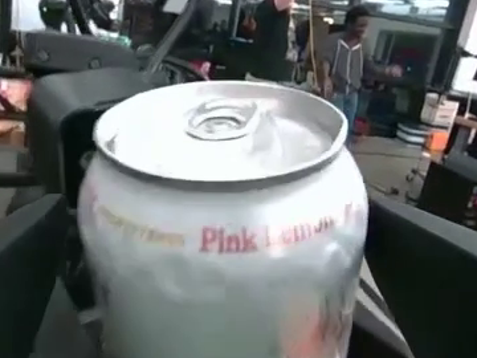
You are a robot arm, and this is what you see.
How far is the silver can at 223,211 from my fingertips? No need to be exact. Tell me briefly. The gap is 3 cm.
